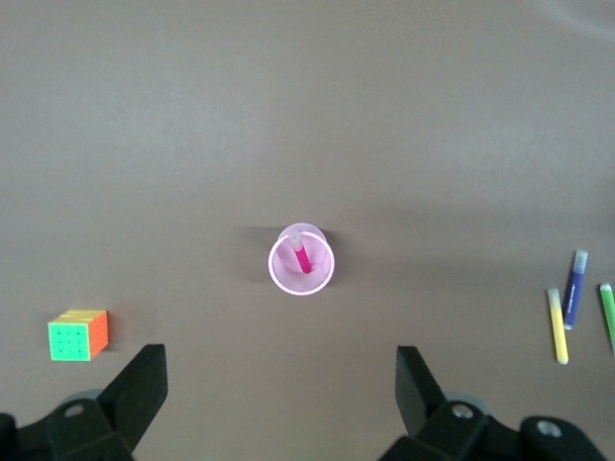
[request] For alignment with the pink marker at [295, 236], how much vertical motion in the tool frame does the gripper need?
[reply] 12 millimeters up
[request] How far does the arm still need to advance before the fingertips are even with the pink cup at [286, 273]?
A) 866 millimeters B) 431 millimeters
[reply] B) 431 millimeters
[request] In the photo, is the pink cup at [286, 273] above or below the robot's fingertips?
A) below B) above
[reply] B) above
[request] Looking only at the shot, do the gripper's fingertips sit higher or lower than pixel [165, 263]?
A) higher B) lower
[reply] B) lower
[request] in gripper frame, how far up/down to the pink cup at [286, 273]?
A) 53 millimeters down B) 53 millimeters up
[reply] A) 53 millimeters down
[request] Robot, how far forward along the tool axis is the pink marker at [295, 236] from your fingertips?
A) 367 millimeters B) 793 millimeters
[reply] A) 367 millimeters
